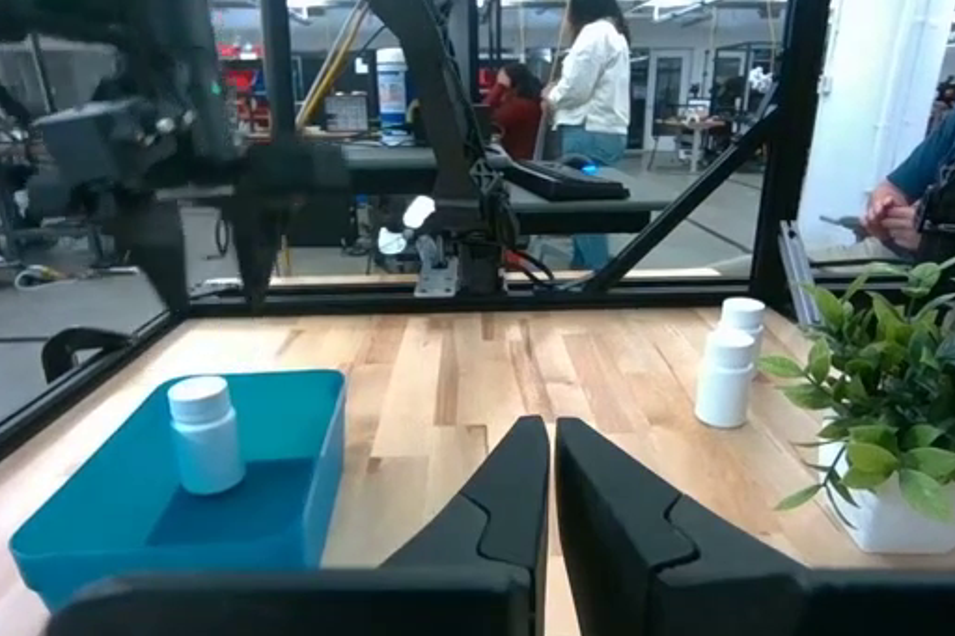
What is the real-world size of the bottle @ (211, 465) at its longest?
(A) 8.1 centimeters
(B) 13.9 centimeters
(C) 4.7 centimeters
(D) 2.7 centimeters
A
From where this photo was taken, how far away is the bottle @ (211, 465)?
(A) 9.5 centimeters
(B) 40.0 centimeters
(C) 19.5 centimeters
B
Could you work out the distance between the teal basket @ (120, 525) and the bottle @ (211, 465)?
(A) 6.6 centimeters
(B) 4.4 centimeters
A
